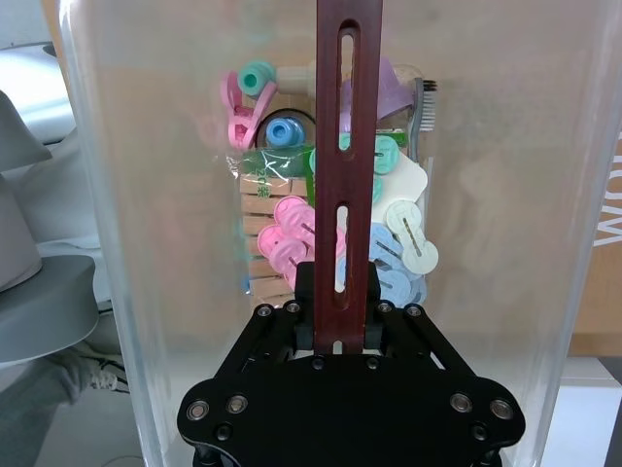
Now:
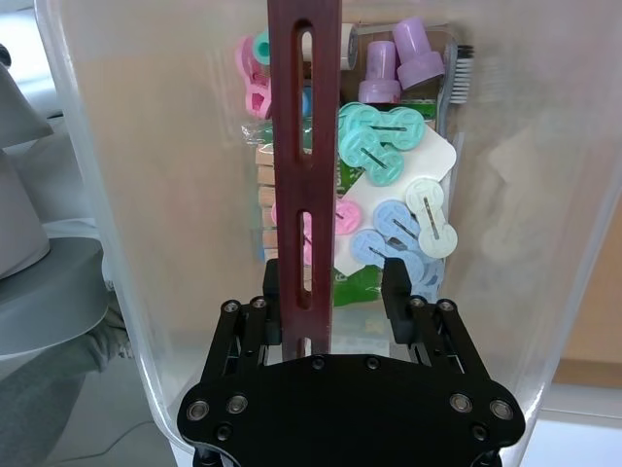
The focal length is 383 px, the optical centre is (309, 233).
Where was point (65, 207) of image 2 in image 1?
[53, 229]
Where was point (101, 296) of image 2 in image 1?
[92, 308]
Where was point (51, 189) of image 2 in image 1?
[39, 212]
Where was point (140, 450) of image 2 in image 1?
out of view
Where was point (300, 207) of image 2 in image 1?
moved
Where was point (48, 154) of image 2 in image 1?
[37, 179]
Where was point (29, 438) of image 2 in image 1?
out of view
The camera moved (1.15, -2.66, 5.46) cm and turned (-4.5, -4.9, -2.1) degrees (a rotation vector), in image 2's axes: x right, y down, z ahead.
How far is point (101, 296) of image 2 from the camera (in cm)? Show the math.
Same point in image 1: (92, 308)
Lens distortion: small
Corrected for the turn = (92, 308) rotated by (4.5, 4.9, 2.1) degrees = (134, 268)
Shift in x = 134 − 101 = 33 px
Pixels from centre = 134 − 309 = -175 px
Depth = (focal length × move right − pixels from centre × move ahead) ÷ shift = (383 × 1.15 − (-175) × 5.46) ÷ 33 = (440.45 − (-955.5)) ÷ 33 = 1395.95 ÷ 33 = 42.3 cm
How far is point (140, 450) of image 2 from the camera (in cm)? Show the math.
Same point in image 1: out of view, so can't triangulate
Depth by eye ≈ 135.3 cm
